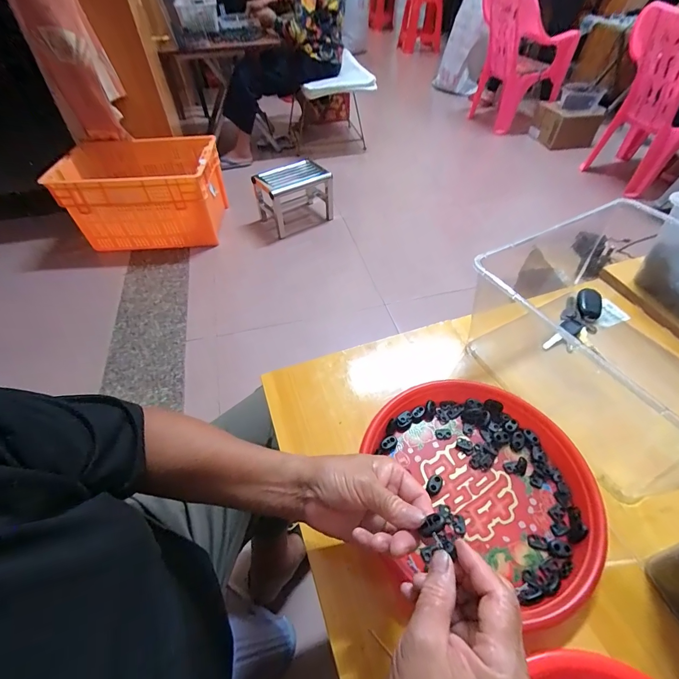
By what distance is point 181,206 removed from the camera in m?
1.411

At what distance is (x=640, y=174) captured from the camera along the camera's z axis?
6.256ft

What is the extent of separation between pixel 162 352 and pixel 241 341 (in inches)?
9.94

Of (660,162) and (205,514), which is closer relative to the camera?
(205,514)

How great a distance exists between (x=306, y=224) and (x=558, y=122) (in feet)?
5.821

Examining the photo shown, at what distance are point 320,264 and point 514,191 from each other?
127.6cm

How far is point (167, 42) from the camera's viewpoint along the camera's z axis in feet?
6.253

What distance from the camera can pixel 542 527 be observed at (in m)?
0.354

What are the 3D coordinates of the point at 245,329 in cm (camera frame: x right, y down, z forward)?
(-33.0, -3.6, 122.8)

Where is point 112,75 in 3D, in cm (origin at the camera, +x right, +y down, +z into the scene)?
(-84.9, -98.5, 130.7)

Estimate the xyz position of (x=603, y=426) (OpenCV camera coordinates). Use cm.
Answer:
(32.5, 10.7, 43.1)

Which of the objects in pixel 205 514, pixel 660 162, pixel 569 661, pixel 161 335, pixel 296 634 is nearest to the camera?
pixel 569 661

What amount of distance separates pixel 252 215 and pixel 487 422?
5.323 feet

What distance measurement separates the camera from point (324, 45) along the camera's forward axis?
6.813ft

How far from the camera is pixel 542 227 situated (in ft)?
6.755

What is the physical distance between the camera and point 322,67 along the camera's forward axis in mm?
2258

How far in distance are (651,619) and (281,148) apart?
114.84 inches

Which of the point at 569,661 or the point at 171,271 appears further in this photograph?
the point at 171,271

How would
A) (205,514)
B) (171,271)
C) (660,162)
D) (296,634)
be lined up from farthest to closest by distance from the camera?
(660,162) → (171,271) → (296,634) → (205,514)

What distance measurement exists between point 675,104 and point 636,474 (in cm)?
213.7

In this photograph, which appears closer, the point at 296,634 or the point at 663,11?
the point at 296,634

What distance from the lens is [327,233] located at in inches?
65.07

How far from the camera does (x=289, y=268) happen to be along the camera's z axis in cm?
176.9
